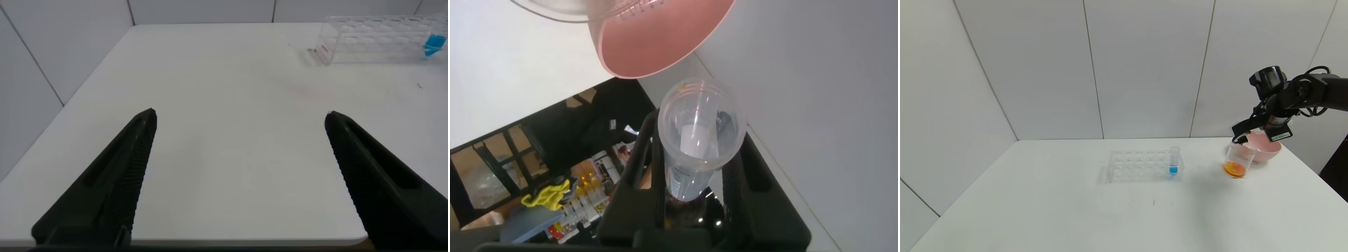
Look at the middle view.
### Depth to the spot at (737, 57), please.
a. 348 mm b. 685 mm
a

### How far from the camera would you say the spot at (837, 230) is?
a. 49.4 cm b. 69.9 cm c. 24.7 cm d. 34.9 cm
d

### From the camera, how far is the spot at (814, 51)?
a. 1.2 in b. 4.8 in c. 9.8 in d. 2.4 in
c

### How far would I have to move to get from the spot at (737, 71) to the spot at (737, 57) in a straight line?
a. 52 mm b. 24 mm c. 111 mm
b

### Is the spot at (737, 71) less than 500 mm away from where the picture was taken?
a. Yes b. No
a

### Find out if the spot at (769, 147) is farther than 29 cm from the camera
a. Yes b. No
a

